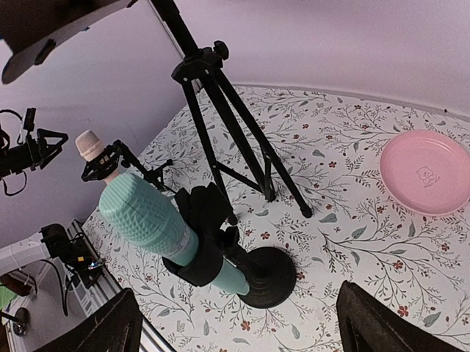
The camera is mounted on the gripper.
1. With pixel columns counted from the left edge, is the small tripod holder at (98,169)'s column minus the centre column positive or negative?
negative
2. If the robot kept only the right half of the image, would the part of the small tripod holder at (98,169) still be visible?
no
